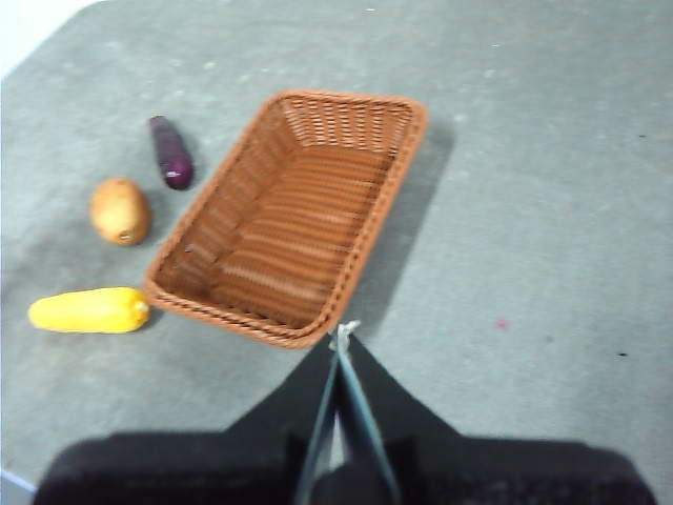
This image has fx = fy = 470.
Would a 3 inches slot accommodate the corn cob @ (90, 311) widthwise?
Yes.
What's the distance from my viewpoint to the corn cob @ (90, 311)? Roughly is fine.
0.44 meters.
